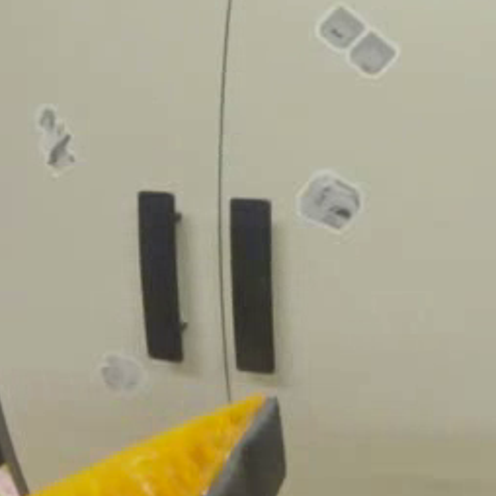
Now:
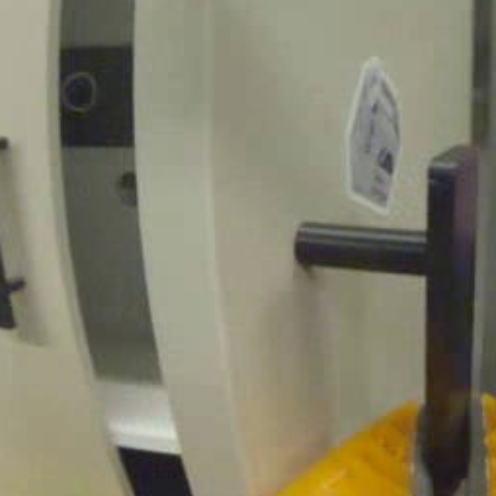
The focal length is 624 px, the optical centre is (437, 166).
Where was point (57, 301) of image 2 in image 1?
[213, 341]
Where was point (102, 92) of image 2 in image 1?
hidden
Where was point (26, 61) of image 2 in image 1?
[201, 150]
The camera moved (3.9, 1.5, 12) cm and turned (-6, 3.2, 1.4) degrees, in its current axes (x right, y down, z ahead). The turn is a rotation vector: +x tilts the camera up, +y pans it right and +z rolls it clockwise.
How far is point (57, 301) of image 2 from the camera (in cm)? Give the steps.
In image 1: (213, 341)
Lens distortion: too large to triangulate
Depth: about 32.3 cm
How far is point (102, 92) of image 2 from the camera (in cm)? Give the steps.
In image 1: hidden, so can't triangulate
Depth: about 59.6 cm
